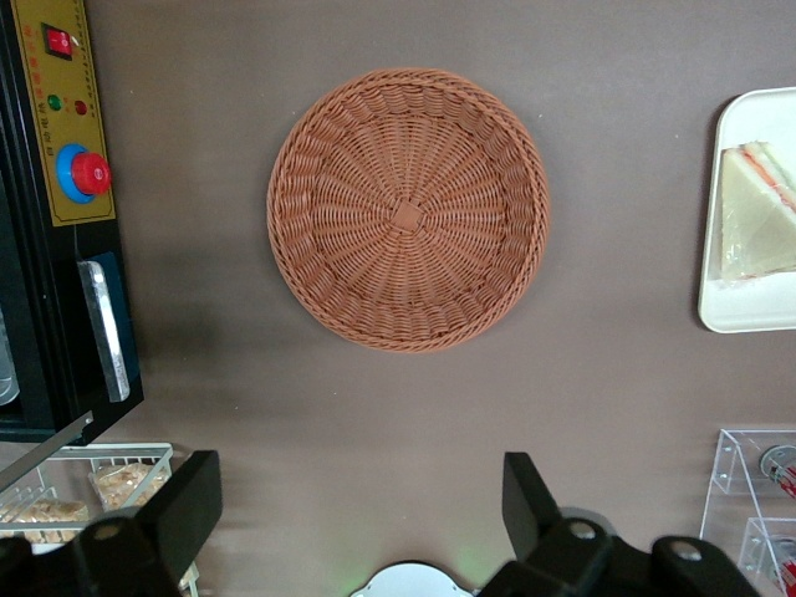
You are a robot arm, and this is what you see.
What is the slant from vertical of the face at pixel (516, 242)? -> 33 degrees
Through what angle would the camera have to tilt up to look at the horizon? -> 73 degrees
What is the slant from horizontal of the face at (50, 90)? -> 88 degrees
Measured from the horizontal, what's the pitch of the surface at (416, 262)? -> 1 degree
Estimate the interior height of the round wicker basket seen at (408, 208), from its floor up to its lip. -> 44 mm
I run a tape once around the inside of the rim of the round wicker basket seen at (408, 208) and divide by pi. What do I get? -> 269 mm
